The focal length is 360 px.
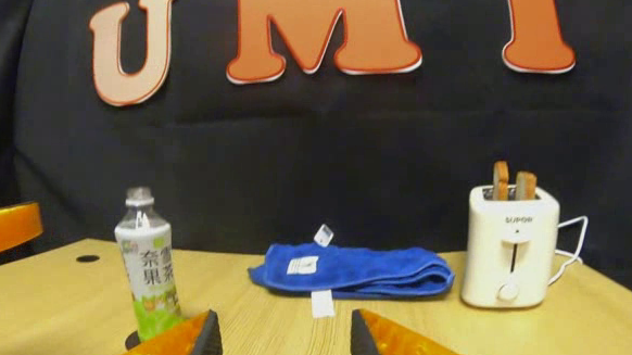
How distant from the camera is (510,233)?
36.0 centimetres

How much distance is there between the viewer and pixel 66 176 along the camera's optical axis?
0.76 meters

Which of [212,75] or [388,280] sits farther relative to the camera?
[212,75]

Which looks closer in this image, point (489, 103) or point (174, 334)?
point (174, 334)

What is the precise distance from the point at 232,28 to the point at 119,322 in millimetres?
610

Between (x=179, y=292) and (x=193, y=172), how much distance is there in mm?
286

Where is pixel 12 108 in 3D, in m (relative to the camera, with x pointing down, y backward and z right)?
(-0.245, -0.770, -0.967)

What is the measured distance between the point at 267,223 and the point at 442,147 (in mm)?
362

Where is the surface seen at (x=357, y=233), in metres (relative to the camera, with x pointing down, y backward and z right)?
(0.119, -0.633, 0.079)

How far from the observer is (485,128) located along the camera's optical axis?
1.756 ft

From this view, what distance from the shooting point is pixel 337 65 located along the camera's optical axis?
1.887 feet

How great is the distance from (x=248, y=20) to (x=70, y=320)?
25.96 inches

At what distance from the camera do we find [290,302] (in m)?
0.48

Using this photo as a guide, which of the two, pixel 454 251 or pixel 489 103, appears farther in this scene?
pixel 454 251

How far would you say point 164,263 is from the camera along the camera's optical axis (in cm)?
32.3

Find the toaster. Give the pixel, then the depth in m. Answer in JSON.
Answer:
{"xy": [508, 246], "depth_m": 0.363}

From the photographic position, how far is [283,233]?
0.66 metres

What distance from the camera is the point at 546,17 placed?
0.45 meters
